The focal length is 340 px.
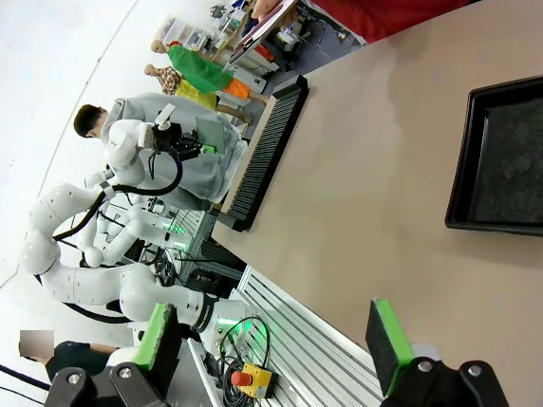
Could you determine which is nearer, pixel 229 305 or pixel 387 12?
pixel 387 12

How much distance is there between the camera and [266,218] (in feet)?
2.83

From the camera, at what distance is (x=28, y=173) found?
410.2cm

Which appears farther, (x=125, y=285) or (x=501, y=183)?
(x=125, y=285)

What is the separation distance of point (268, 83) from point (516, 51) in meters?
4.77

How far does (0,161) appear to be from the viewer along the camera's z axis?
3.87m

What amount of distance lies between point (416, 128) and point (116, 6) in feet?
16.66

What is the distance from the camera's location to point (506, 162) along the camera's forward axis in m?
0.33

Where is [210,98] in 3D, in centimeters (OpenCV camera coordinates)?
(-86.0, -149.4, 464.2)

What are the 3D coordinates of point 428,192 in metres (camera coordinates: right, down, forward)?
(0.214, -0.016, 0.433)

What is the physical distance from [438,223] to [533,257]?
5.73 inches

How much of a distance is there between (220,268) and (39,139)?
12.481 ft

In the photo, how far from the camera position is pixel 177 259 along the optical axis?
203.1cm

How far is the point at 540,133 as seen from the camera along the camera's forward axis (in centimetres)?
29.1

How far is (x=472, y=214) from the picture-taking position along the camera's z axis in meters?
0.35

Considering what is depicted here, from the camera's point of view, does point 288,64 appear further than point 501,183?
Yes

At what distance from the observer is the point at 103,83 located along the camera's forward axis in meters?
4.25

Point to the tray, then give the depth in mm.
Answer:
[508,161], 324 mm
